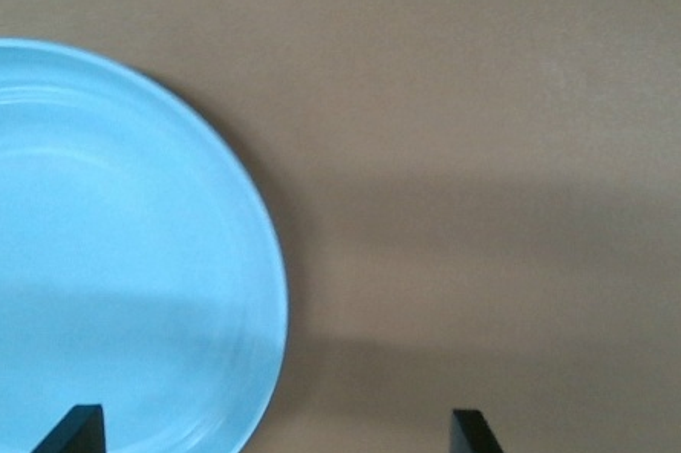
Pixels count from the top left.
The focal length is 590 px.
Input: From the wrist camera, does the light blue plate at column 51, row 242 show up left or right of the gripper?
Output: Left
Input: What's the approach distance from the fingertips to the light blue plate? In inches, please.
Output: About 2.9 inches
